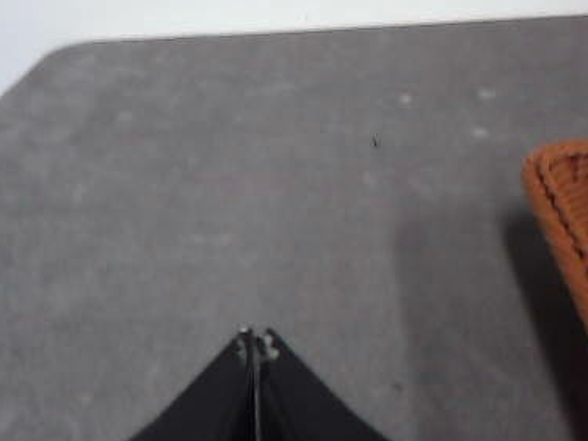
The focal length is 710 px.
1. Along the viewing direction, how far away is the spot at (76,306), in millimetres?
383 millimetres
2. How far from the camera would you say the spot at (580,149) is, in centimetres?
37.7 centimetres
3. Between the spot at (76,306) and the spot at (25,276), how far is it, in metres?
0.048 metres
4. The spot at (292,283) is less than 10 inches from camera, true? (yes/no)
no
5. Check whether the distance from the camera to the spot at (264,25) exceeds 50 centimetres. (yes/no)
yes
